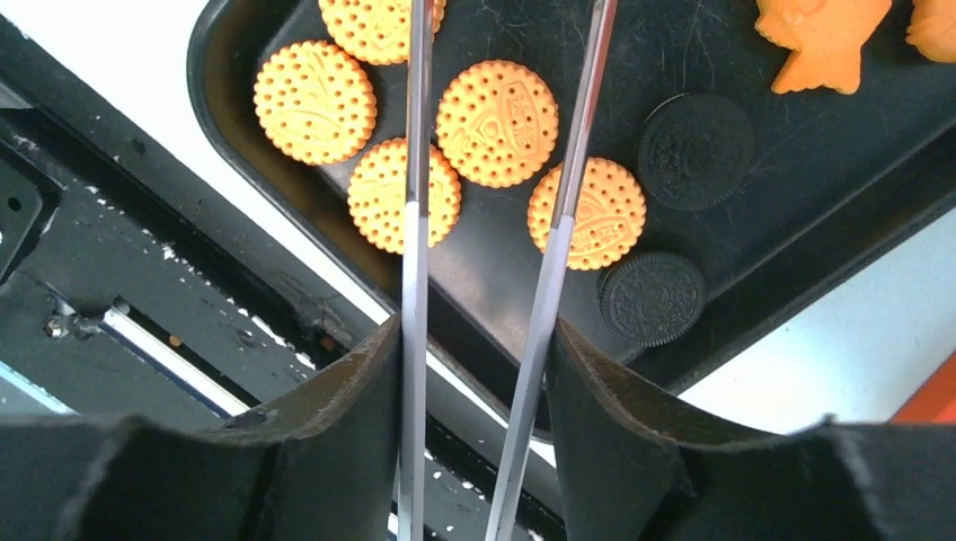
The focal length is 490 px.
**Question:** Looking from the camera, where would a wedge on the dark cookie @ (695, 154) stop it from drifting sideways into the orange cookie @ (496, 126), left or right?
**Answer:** left

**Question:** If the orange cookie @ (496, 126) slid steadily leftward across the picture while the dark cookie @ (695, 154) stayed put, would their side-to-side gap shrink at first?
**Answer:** no

